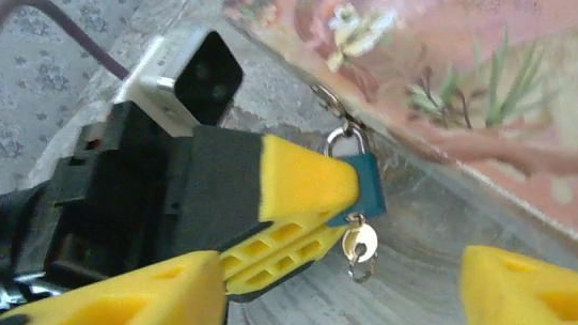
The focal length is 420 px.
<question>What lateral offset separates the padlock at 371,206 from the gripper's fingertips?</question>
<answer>Probably 12 mm right.</answer>
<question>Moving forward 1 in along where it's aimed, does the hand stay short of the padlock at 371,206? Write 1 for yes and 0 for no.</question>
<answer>1</answer>
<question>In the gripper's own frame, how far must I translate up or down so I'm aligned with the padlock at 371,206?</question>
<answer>The gripper should go 27 mm down.</answer>
